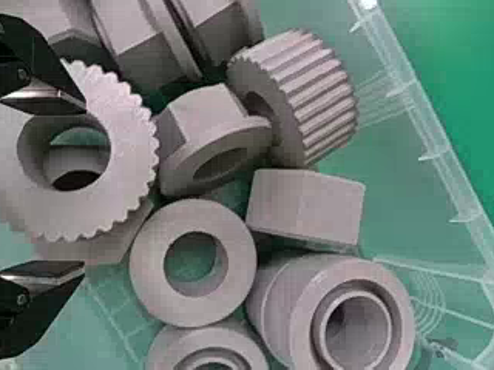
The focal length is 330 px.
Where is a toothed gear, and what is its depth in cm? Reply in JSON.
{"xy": [287, 76], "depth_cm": 21.9}
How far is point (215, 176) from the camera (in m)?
0.282
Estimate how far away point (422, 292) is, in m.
0.284
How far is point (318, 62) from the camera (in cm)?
22.5
